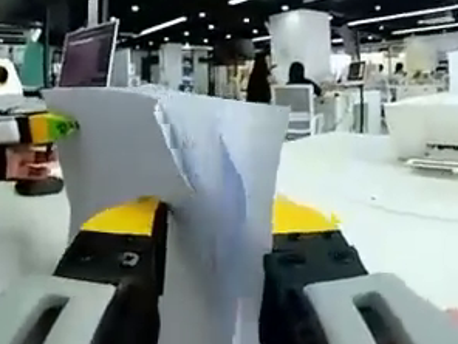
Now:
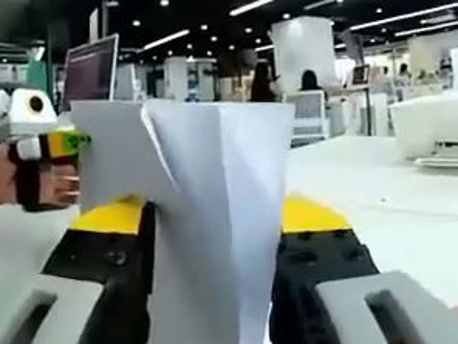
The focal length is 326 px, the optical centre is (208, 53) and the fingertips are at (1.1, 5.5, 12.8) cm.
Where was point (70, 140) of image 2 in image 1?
[58, 126]
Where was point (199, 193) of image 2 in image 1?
[210, 193]
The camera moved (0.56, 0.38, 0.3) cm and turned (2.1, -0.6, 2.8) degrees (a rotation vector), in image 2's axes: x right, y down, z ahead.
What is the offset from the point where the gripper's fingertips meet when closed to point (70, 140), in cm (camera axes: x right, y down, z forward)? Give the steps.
In image 1: (58, 126)
Lens distortion: too large to triangulate
Estimated depth ≈ 28.9 cm
Right of the camera ≈ -13.4 cm
Down from the camera ≈ 8.4 cm
Offset = (right, down, depth) - fingertips = (-13.4, 8.4, 28.9) - (1.1, 5.5, 12.8) = (-14.5, 2.9, 16.1) cm
Between the fingers? no
